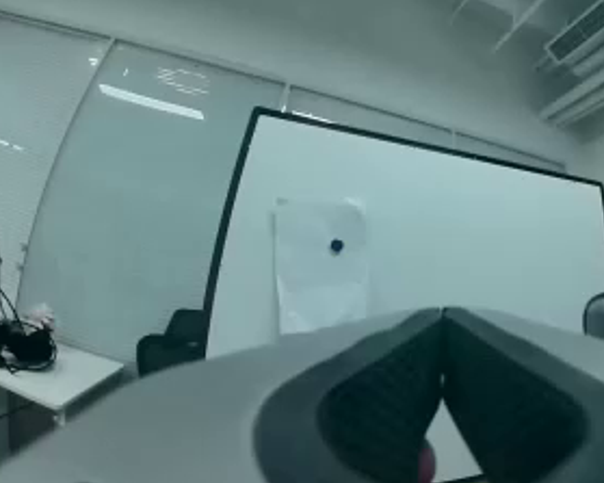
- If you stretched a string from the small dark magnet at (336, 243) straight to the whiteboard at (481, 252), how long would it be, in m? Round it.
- 0.38m.
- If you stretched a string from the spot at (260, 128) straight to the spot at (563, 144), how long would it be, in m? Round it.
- 2.54m.
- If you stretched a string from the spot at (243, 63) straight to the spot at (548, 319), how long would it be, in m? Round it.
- 1.91m.
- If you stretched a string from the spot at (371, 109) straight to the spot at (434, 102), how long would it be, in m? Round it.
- 0.46m.
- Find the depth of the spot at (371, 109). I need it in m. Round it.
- 1.87m.
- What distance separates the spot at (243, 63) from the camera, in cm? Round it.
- 178cm.
